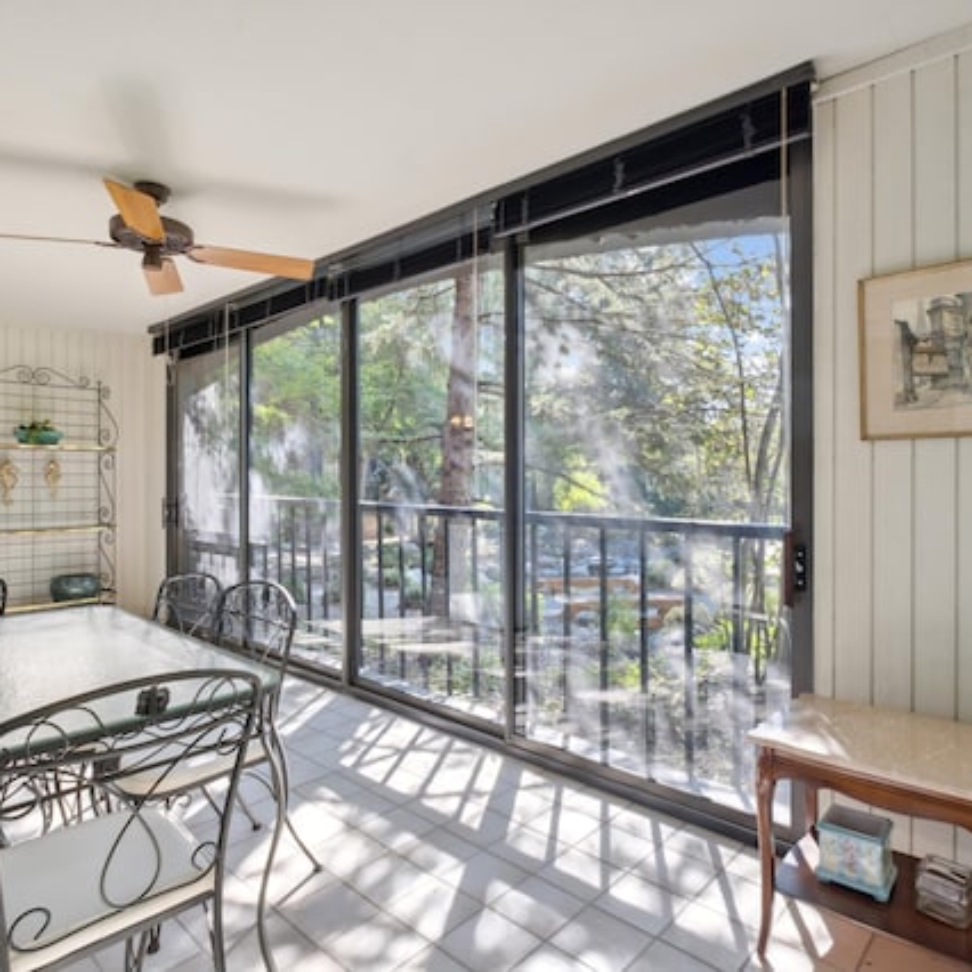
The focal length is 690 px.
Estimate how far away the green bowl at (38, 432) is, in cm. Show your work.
Opposite edges: (13, 433), (63, 435)
Physical size: about 37.2 cm
Size in the image = sqrt((63 - 13)^2 + (435 - 433)^2) = 50 px
Depth = focal length * physical size / size in the image = 690 * 37.2 / 50 = 513.4 cm
